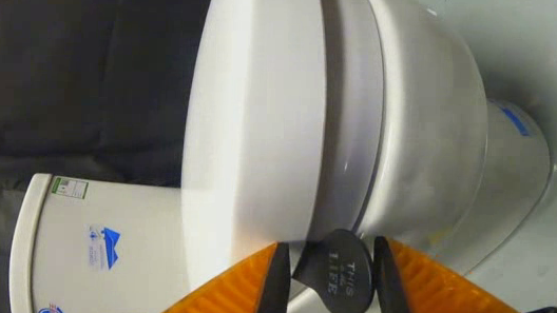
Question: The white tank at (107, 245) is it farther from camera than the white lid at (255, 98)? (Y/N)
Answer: Y

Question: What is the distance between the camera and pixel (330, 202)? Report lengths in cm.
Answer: 14.1 centimeters

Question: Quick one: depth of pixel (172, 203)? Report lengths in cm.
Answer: 60.4 centimeters

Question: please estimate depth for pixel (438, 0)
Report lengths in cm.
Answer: 60.9 centimeters

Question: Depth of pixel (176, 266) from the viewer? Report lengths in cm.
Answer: 50.9 centimeters

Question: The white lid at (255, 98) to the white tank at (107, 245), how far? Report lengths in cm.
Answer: 49.0 centimeters

